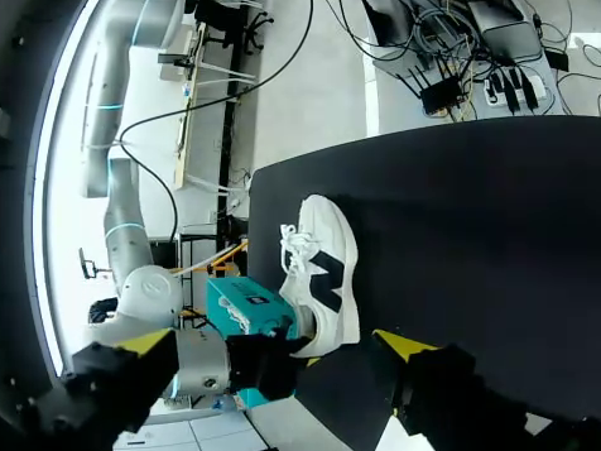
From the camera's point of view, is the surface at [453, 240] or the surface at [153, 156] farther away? the surface at [153, 156]
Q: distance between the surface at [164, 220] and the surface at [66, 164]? 5.0 feet
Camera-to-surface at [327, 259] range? 1.5 feet
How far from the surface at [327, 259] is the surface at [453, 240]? 0.7 feet
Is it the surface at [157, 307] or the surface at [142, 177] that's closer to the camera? the surface at [157, 307]
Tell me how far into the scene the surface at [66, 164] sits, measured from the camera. 7.3 feet
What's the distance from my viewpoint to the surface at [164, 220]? 9.9 feet
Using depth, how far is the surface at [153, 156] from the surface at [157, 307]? 10.4 feet
